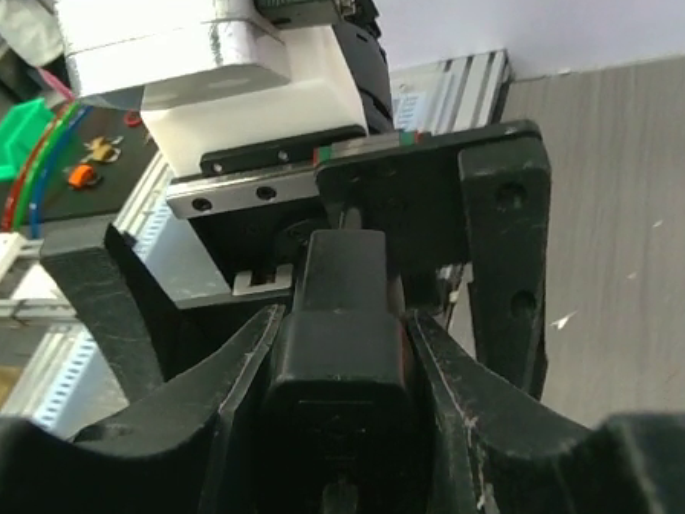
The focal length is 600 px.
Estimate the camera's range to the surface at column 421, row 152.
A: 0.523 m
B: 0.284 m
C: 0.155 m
C

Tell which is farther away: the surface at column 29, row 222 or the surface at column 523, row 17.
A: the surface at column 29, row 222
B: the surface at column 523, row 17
A

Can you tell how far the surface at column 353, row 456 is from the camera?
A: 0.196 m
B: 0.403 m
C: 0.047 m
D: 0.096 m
D

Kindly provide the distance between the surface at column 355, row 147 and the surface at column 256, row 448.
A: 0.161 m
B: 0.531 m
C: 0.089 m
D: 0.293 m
C

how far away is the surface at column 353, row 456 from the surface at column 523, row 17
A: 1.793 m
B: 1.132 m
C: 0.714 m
C

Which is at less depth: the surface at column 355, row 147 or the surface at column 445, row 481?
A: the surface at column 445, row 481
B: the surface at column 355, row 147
A

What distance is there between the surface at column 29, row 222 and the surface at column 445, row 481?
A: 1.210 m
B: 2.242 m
A

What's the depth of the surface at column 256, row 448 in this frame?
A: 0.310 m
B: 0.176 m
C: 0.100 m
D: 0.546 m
C

